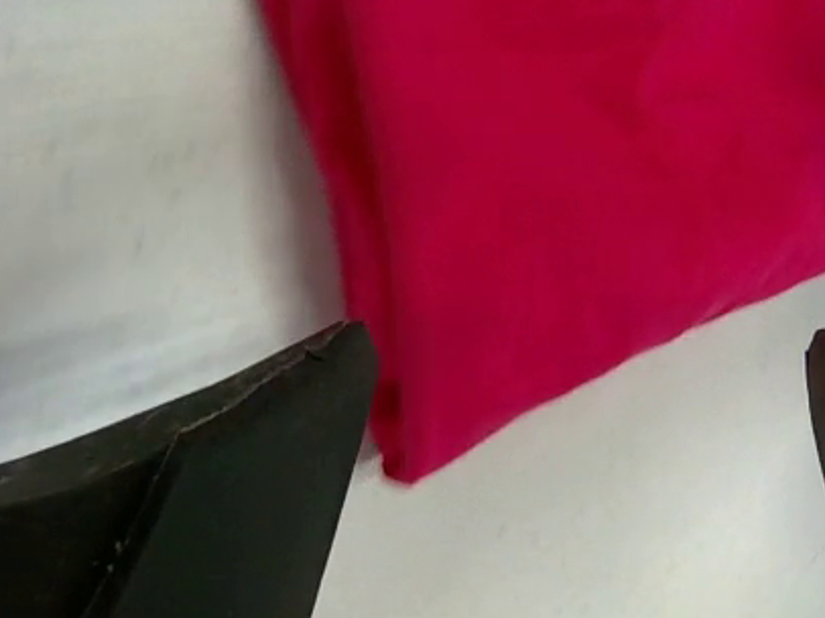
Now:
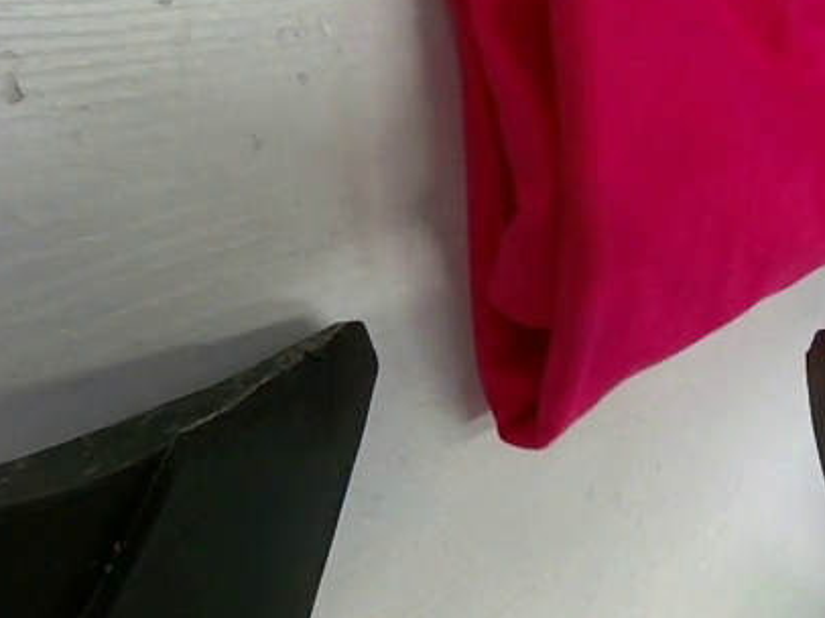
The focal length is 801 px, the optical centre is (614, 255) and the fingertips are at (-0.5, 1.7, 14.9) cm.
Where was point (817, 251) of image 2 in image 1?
[695, 306]
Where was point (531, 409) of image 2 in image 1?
[400, 453]
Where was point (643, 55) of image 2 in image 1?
[462, 153]
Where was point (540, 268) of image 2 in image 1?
[384, 335]
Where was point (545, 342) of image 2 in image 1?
[397, 395]
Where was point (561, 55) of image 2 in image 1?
[378, 163]
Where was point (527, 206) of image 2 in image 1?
[366, 285]
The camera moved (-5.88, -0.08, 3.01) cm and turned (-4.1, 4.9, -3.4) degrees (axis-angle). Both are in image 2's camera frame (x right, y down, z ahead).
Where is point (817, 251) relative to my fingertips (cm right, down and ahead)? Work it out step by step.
Same point in image 1: (695, 306)
Lens distortion: small
Without the rotation = (695, 306) rotated by (4.1, -4.9, 3.4) degrees = (625, 251)
Shift in x = 625 - 817 = -192 px
Pixels from centre = 625 - 614 = 11 px
Depth = (focal length × move right - pixels from centre × move ahead) / shift = (801 × (-5.88) - 11 × 3.01) / (-192) = (-4709.88 - 33.11) / (-192) = -4742.99 / (-192) = 24.7 cm
Right of the camera = (x - centre x) × depth / focal length = (817 - 614) × 24.7 / 801 = 6.3 cm
Down from the camera = (y - centre y) × depth / focal length = (251 - 255) × 24.7 / 801 = -0.1 cm
From the fingertips = (right, down, depth) - fingertips = (6.3, -0.1, 24.7) - (-0.5, 1.7, 14.9) = (6.8, -1.8, 9.8) cm
Would closing now pinch that exact spot? no
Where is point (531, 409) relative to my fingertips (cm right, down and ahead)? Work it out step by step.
Same point in image 1: (400, 453)
Lens distortion: small
Without the rotation = (400, 453) rotated by (4.1, -4.9, 3.4) degrees = (319, 383)
Shift in x = 319 - 531 = -212 px
Pixels from centre = 319 - 614 = -295 px
Depth = (focal length × move right - pixels from centre × move ahead) / shift = (801 × (-5.88) - (-295) × 3.01) / (-212) = (-4709.88 - (-887.95)) / (-212) = -3821.93 / (-212) = 18.0 cm
Right of the camera = (x - centre x) × depth / focal length = (531 - 614) × 18.0 / 801 = -1.9 cm
Down from the camera = (y - centre y) × depth / focal length = (409 - 255) × 18.0 / 801 = 3.5 cm
From the fingertips = (right, down, depth) - fingertips = (-1.9, 3.5, 18.0) - (-0.5, 1.7, 14.9) = (-1.4, 1.8, 3.1) cm
Would closing now pinch that exact spot? no
